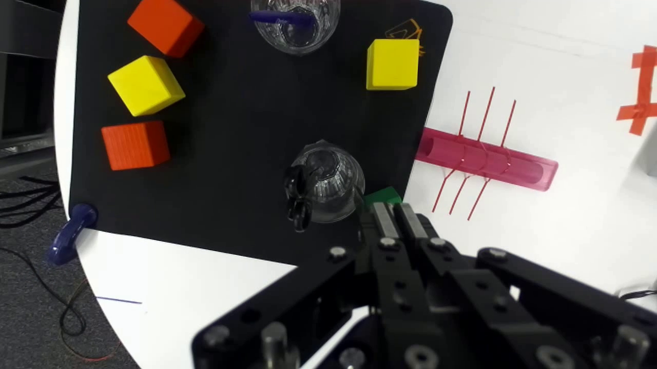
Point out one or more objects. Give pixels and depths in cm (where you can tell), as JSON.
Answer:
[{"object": "black mat", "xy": [220, 153], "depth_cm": 45.5}, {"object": "pen", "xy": [280, 17]}, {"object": "yellow block", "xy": [394, 66], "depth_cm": 38.5}]

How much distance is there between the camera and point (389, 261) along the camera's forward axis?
0.113m

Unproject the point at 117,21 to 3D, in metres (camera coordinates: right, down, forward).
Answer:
(-0.241, -0.191, 0.412)

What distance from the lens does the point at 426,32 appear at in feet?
1.403

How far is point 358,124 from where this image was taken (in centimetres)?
45.3

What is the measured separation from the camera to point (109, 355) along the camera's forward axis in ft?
4.490

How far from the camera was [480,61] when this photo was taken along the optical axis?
43.9 centimetres

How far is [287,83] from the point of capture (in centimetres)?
43.6

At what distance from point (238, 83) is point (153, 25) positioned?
107 millimetres

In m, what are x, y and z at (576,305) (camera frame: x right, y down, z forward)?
(0.070, 0.034, 0.097)

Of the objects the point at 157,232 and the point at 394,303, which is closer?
the point at 394,303

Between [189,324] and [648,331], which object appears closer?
[648,331]

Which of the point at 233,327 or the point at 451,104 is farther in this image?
the point at 451,104

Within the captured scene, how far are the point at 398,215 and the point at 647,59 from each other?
1.657 ft

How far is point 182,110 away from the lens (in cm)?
44.0

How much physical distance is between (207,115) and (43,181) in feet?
2.846

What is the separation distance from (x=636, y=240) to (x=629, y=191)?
7.9 centimetres

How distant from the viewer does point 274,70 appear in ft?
1.417
